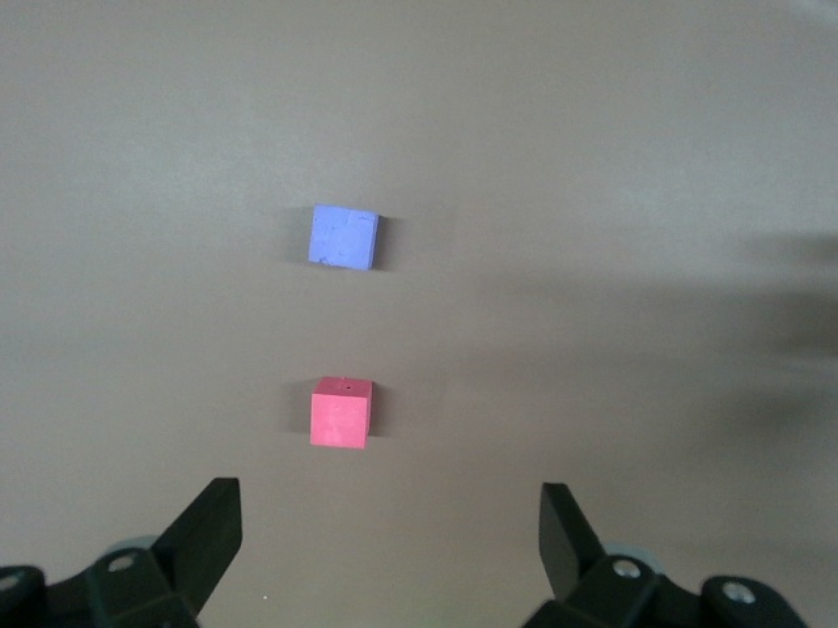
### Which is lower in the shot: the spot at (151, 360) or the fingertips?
the fingertips

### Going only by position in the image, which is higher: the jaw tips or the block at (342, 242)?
the block at (342, 242)

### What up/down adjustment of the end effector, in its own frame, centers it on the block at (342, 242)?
up: 10.9 cm

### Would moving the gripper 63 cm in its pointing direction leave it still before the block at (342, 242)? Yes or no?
no

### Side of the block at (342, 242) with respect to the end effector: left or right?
left

